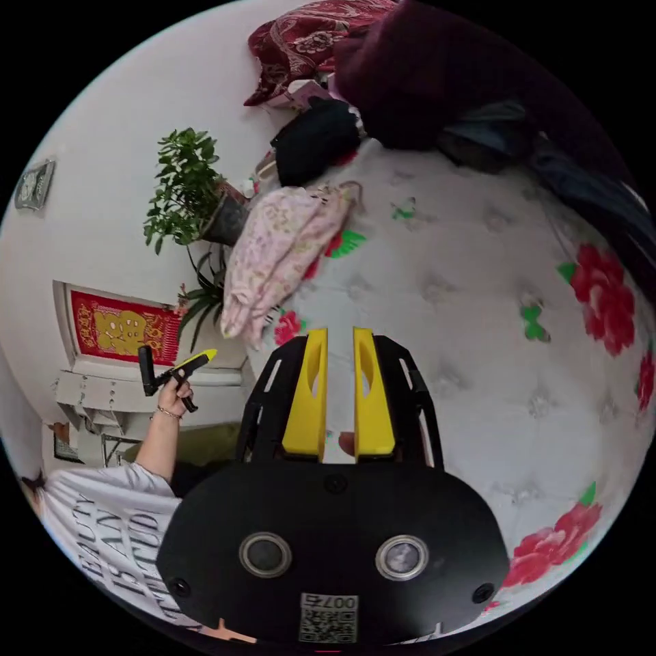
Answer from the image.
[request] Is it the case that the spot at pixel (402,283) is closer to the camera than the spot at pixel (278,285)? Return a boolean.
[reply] True
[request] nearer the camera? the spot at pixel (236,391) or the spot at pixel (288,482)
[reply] The spot at pixel (288,482) is closest.
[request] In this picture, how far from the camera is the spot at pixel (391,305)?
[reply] Approximately 9.9 inches.
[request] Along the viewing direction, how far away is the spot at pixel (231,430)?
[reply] Roughly 39.2 inches.
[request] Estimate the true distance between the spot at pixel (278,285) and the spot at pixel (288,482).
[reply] Close to 14.9 inches.
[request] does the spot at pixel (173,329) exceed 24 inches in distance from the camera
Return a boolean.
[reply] True
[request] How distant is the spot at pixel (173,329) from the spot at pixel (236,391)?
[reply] 44.2 inches
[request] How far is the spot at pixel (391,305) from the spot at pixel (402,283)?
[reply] I get 1.3 inches.
